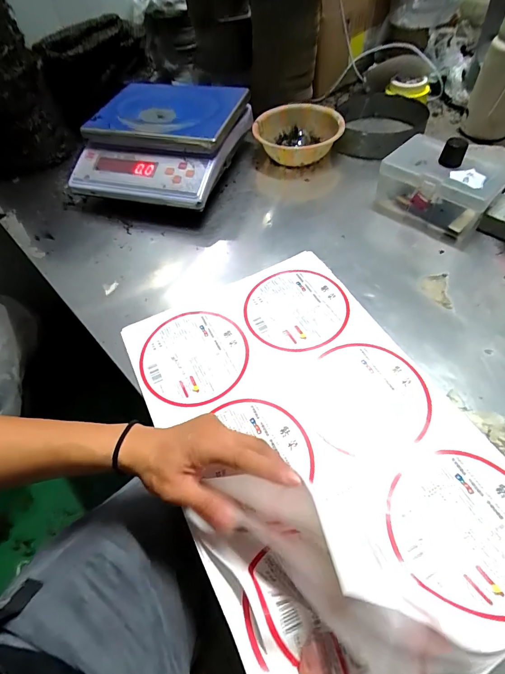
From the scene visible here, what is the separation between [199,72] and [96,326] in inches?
31.36

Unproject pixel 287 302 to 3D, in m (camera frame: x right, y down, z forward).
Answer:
(0.052, -0.050, 0.529)

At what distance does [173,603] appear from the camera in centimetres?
38.9

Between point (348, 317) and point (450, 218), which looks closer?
point (348, 317)

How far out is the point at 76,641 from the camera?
1.077 ft

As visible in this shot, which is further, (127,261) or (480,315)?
(127,261)

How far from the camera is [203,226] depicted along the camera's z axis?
0.663m

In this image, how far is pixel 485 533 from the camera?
13.65 inches

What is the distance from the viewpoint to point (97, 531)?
421 millimetres

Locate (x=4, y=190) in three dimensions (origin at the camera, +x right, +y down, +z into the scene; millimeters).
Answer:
(-558, -329, 816)

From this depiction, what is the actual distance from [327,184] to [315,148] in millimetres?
83

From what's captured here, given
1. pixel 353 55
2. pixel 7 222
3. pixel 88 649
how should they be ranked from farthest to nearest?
pixel 353 55 → pixel 7 222 → pixel 88 649

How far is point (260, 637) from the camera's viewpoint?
0.265 meters

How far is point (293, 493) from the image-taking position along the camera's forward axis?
31.5cm

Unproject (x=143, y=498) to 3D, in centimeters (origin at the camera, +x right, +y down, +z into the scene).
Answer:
(-13.3, 19.7, 44.4)

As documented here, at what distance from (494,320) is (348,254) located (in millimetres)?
228

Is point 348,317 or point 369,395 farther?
point 348,317

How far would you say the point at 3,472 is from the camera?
343 mm

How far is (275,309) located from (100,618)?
39.7cm

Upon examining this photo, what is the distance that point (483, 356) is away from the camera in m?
0.469

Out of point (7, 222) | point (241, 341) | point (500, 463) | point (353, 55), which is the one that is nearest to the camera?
point (500, 463)

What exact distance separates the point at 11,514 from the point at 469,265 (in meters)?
1.233

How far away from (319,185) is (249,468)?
64.6cm
